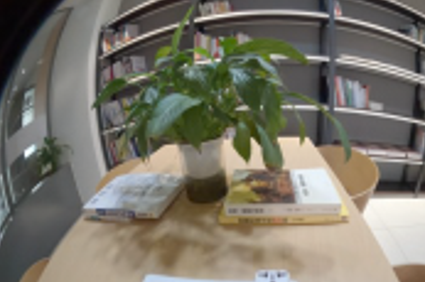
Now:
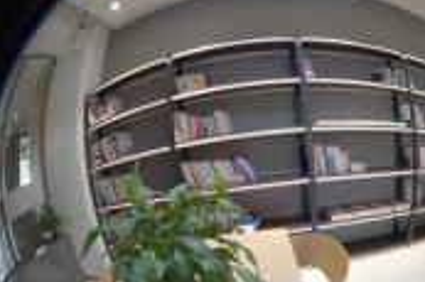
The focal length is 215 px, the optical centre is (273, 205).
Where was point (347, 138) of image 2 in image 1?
[368, 78]
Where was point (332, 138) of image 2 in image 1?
[354, 75]
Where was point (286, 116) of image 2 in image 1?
[309, 47]
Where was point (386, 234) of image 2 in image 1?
[395, 181]
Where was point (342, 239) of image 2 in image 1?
hidden
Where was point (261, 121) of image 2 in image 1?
hidden
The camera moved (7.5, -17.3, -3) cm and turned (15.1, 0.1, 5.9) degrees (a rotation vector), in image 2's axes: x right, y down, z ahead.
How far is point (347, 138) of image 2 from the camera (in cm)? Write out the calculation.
Same point in image 1: (368, 78)
Lens distortion: too large to triangulate
Depth by eye: about 191.2 cm
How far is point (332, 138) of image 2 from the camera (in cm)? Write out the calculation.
Same point in image 1: (354, 75)
Lens distortion: too large to triangulate
Depth by eye: about 190.2 cm
